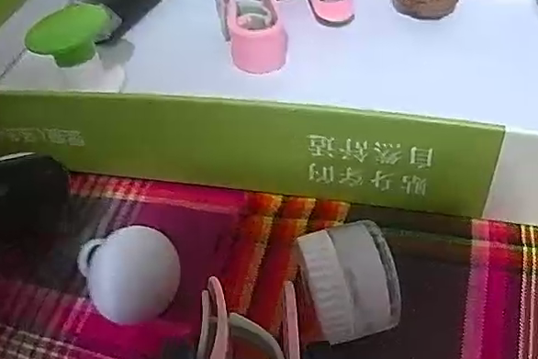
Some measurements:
(1) If a visual-servo error is the pink clip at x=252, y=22's pixel position minus the white ball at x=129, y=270's, does the x part of that error point left or right? Answer in JSON.
Solution: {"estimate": "right"}
(2) Reading the picture like a line of English text, which of the white ball or the white cap at x=348, y=266 would you reach first? Answer in JSON.
Solution: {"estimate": "the white ball"}
(3) Suppose the pink clip leans over sideways onto the white cap at x=348, y=266. Which side of the pink clip should be propped, right or left, camera's view? Answer in JSON.
Solution: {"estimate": "right"}
(4) If a ripple spread out evenly in all directions from the camera, which object would it pass second, the white cap at x=348, y=266 or the pink clip? Answer in JSON.
Solution: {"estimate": "the pink clip"}
(5) A gripper starting at the camera moves straight at a fixed speed. Which of the white cap at x=348, y=266 or the pink clip takes less time to reach? Answer in JSON.
Solution: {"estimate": "the white cap"}
